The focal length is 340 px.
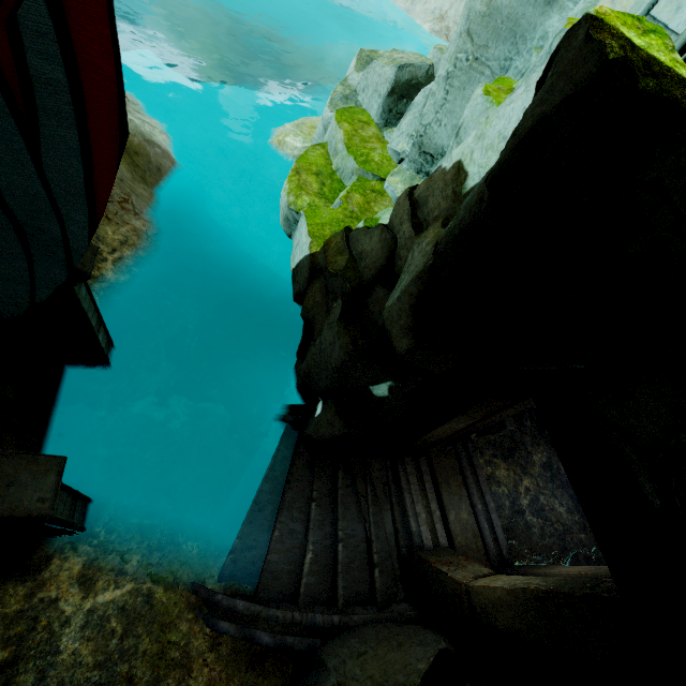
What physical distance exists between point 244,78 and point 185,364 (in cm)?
2933

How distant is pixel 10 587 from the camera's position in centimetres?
530

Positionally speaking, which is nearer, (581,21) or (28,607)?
(581,21)

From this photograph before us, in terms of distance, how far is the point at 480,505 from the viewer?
6.86 meters

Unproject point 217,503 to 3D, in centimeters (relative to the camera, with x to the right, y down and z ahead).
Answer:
(-271, 345, 739)

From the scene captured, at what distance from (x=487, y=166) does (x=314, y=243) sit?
4.58 m

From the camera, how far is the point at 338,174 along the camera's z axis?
1034 cm

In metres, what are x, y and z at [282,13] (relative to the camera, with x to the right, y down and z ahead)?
(-5.44, -29.59, 30.80)

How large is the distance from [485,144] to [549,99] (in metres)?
2.72

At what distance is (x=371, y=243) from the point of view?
671 cm

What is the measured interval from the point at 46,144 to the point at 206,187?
12.5 metres

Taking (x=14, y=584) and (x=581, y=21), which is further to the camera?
(x=14, y=584)

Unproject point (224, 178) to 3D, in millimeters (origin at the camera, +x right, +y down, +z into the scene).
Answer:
(-4540, -6307, 13148)

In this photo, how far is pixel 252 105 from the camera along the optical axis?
16109 millimetres

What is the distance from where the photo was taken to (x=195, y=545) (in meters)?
6.70

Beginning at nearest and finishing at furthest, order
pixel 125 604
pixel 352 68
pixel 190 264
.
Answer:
1. pixel 125 604
2. pixel 190 264
3. pixel 352 68

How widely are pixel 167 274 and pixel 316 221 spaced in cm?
468

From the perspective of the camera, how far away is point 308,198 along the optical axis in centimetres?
917

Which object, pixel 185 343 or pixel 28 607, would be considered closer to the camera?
pixel 28 607

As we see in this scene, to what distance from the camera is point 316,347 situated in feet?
24.2

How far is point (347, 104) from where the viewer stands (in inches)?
452

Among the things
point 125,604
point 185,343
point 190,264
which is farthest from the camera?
point 190,264

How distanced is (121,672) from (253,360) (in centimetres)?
635
